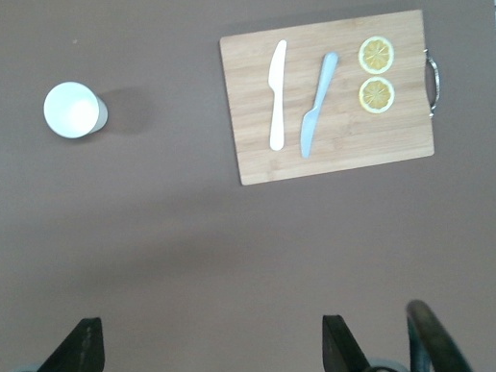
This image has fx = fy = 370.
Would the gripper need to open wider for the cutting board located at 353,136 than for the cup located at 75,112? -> Yes.
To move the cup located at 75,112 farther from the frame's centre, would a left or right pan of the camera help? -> Right.
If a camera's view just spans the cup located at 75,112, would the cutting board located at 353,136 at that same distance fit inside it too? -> No.
